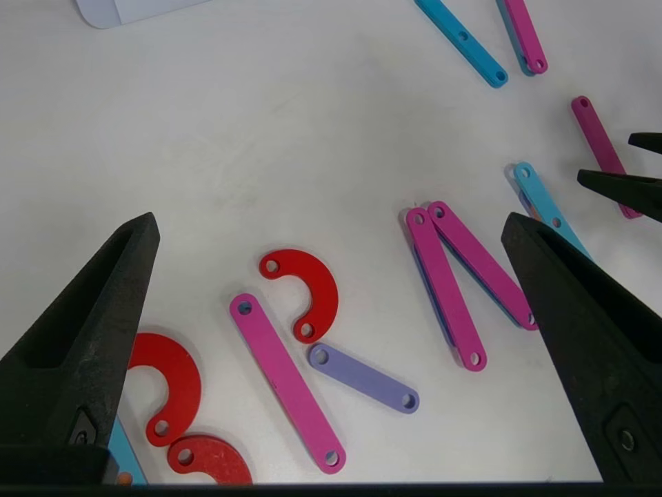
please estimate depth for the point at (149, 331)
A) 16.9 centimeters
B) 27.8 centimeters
B
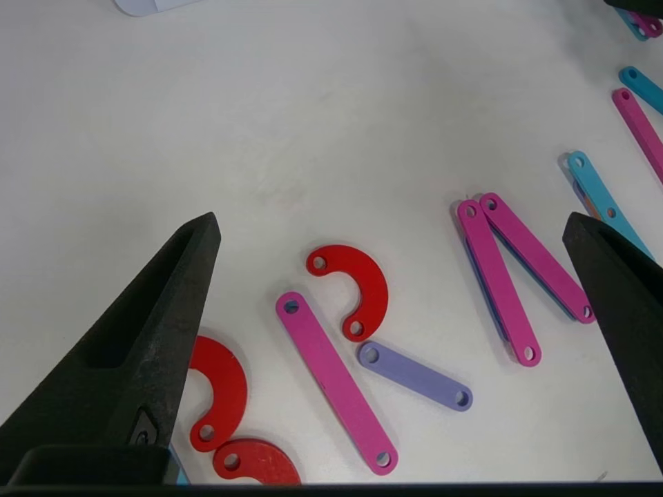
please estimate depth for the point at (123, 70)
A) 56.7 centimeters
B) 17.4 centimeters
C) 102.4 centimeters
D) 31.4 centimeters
D
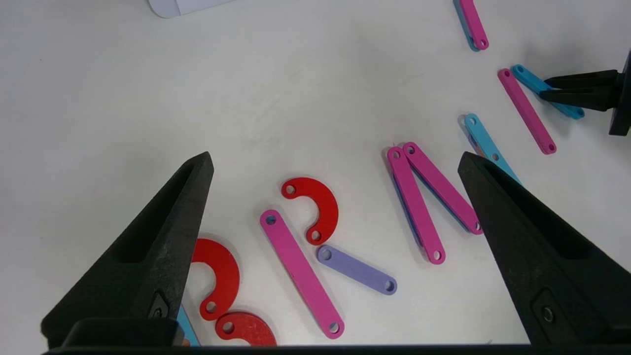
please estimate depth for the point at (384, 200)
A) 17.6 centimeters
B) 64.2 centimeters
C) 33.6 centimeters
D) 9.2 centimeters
C
